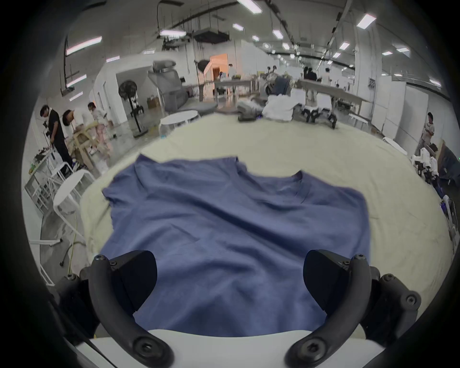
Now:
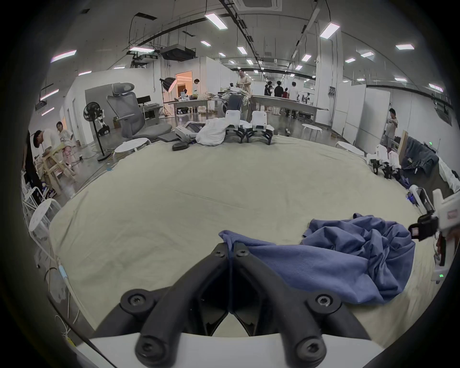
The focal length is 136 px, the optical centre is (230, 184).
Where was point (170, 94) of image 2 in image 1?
[205, 77]
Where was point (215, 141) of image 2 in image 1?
[285, 118]
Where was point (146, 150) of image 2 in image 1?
[205, 121]
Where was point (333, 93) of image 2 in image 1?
[373, 85]
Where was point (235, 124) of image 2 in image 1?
[303, 104]
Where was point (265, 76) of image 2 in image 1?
[301, 61]
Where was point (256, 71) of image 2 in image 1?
[292, 56]
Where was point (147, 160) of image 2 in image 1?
[212, 129]
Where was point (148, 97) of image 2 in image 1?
[183, 78]
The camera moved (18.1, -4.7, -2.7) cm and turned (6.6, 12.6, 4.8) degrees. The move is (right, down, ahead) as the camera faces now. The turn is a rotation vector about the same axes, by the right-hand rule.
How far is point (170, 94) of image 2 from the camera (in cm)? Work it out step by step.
In image 1: (205, 77)
Lens distortion: too large to triangulate
Depth by eye ≈ 547.9 cm
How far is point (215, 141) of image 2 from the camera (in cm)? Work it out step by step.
In image 1: (285, 118)
Lens distortion: too large to triangulate
Depth by eye ≈ 68.2 cm
